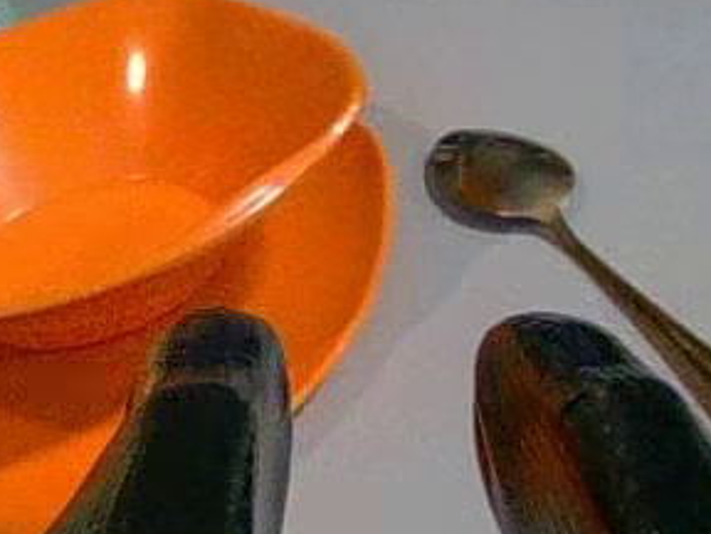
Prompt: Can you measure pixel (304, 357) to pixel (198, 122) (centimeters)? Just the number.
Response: 11.7

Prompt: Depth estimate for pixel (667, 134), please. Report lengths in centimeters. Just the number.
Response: 35.2

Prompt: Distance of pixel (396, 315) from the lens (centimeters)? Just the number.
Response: 29.5

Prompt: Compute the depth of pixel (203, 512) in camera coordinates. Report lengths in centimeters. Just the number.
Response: 6.6

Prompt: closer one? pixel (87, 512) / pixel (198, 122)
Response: pixel (87, 512)

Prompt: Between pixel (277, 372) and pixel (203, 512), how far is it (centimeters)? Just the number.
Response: 2.7

